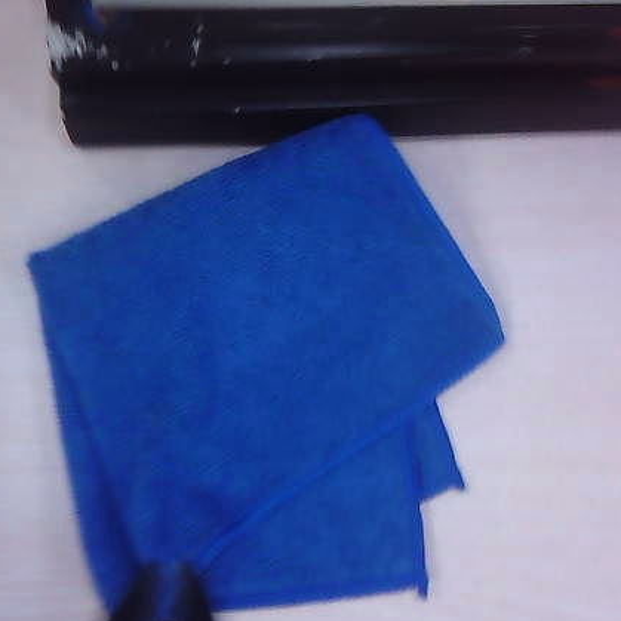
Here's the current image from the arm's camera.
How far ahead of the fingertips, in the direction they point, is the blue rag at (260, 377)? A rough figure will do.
6 in
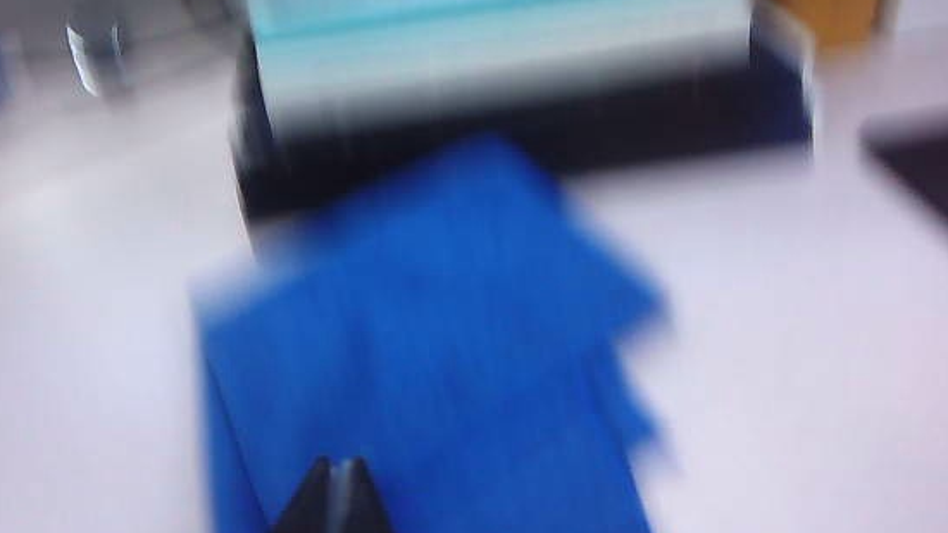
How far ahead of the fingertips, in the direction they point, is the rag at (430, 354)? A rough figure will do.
7 in
